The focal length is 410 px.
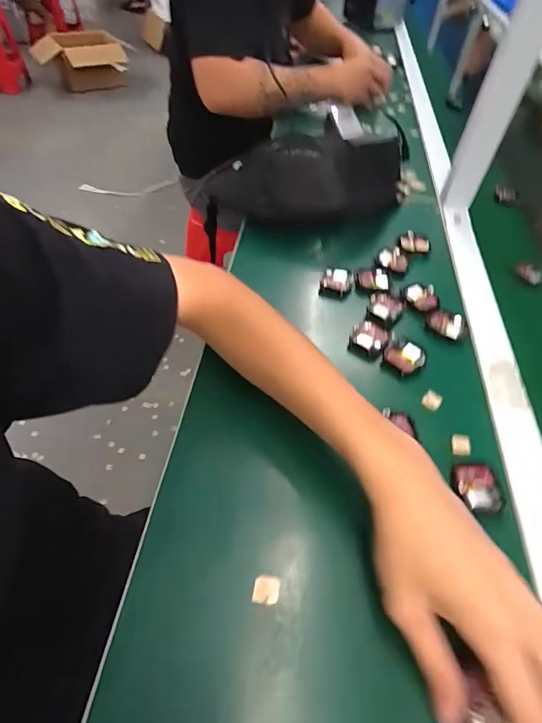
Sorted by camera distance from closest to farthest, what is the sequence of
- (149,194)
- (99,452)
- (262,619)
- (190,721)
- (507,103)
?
(190,721)
(262,619)
(507,103)
(99,452)
(149,194)

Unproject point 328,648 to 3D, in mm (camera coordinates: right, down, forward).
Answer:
(40, 202, 292)

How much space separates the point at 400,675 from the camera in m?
0.27

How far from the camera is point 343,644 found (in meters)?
0.29

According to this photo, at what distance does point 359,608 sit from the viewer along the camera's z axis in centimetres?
30.5

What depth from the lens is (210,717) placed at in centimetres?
26.6

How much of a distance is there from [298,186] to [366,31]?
1286 millimetres

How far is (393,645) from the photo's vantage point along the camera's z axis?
0.28m

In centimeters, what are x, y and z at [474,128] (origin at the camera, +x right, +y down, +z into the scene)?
(28.9, -33.2, 58.9)

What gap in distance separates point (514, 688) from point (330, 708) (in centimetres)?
11.6

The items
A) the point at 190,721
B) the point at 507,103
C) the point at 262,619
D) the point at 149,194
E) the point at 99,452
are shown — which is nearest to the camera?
the point at 190,721

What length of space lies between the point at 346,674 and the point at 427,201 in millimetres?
659

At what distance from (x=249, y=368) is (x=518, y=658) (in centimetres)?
26.2

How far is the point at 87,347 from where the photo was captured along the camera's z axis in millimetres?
300

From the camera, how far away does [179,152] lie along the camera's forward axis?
1.13m

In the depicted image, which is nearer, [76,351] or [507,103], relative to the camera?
[76,351]

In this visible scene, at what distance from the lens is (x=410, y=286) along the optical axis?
514 millimetres

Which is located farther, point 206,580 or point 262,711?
point 206,580

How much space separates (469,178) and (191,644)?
682mm

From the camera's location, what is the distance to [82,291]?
0.930ft

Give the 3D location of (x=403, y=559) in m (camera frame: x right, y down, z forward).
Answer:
(0.084, 0.125, 0.262)

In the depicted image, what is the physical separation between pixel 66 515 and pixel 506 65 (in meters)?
0.78

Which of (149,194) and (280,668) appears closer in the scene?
(280,668)
